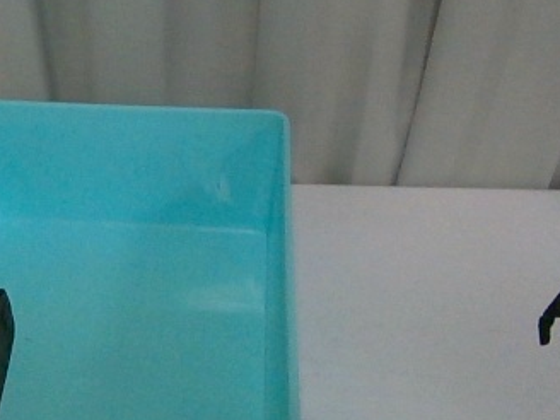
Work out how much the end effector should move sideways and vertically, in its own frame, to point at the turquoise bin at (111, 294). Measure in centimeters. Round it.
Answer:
left 8 centimeters, down 25 centimeters
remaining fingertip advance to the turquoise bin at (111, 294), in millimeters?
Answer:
275 millimeters
